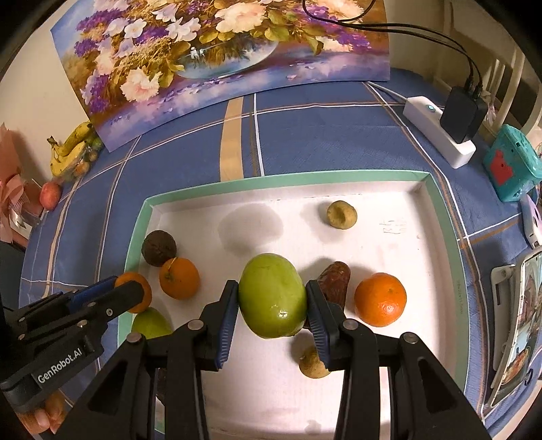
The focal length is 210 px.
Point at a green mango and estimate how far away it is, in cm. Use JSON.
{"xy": [273, 294], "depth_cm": 9.5}
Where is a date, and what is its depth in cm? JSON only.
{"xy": [335, 281], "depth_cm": 13.3}
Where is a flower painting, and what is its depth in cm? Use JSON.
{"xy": [217, 58], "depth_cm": 23.2}
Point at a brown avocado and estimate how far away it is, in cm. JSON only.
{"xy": [158, 247], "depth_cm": 16.7}
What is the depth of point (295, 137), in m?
0.22
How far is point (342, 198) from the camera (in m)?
0.18
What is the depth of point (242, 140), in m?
0.23
